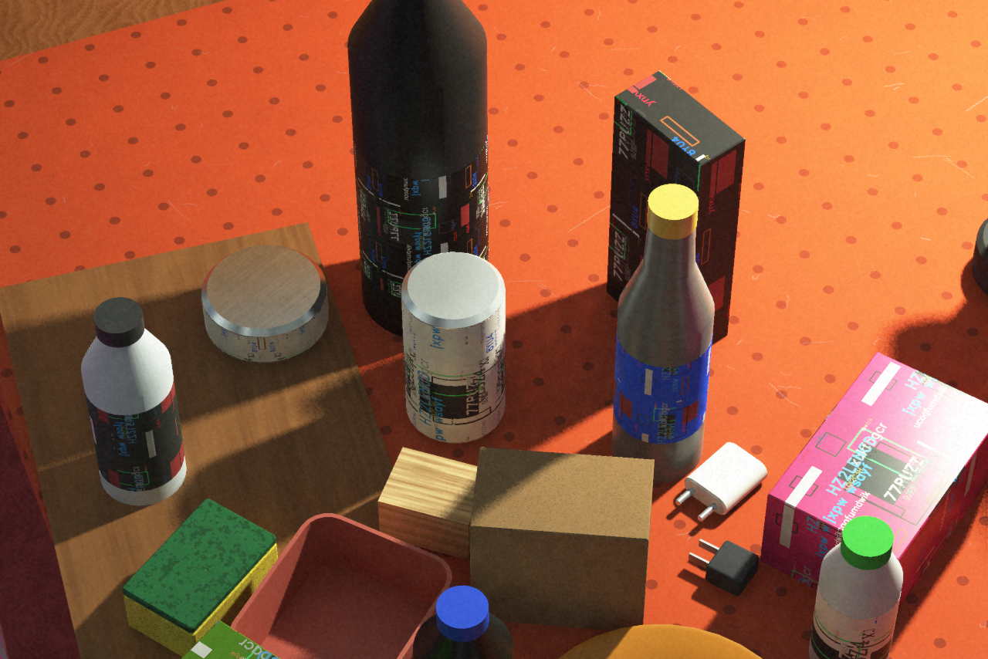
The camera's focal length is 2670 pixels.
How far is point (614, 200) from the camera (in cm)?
177.8
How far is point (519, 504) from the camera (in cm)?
160.7
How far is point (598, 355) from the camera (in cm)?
181.3
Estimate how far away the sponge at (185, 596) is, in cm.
164.7
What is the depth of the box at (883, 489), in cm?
175.9
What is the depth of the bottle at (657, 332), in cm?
167.6
